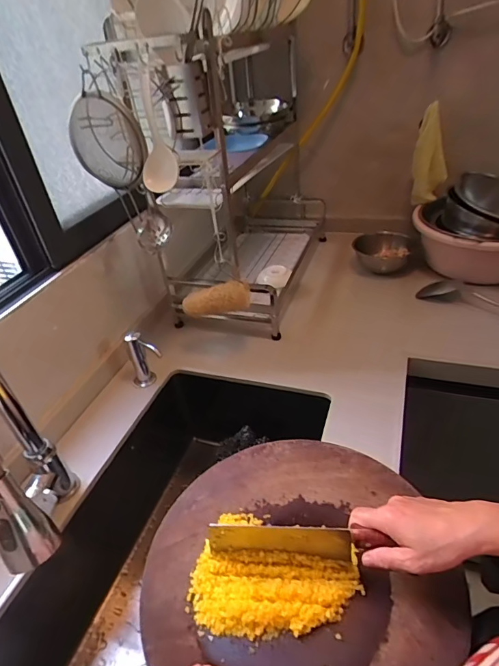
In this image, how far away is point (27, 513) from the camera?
0.39 meters

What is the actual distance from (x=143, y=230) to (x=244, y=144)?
0.43 meters

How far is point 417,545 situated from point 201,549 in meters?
0.28

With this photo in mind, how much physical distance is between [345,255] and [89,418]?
82.1cm

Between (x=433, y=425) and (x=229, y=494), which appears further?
(x=433, y=425)

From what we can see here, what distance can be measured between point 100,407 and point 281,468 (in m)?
0.46

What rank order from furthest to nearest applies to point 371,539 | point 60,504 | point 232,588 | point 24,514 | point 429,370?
point 429,370
point 60,504
point 232,588
point 371,539
point 24,514

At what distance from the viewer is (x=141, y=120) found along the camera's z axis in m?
0.70

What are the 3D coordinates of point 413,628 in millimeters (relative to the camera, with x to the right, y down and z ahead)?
(172, 310, 433)

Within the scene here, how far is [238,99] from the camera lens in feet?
3.67

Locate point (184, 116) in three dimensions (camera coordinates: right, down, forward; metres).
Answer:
(-0.102, -0.340, 0.650)

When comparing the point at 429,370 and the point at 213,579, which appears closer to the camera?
the point at 213,579

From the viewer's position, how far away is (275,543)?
47.6 centimetres

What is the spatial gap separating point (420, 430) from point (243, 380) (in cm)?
42.0

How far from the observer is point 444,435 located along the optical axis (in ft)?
3.00

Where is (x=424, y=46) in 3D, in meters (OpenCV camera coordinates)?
(0.397, -0.652, 0.940)

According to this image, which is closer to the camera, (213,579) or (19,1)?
(213,579)

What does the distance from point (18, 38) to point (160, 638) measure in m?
0.87

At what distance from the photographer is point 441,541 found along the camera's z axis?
0.39 metres

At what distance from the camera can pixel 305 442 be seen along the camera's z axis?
0.65m

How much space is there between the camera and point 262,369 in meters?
0.84

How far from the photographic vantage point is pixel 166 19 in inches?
22.47

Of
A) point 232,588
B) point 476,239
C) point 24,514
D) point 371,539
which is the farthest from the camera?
point 476,239
